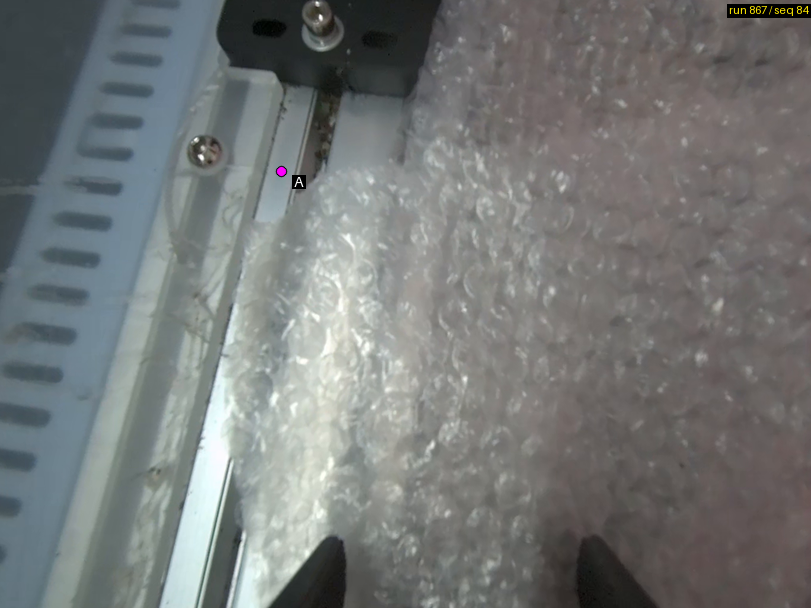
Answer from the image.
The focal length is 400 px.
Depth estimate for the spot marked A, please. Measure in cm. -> 12.4 centimetres
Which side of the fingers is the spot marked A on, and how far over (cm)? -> left: 5.6 centimetres
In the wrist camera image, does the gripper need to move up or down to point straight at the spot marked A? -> up
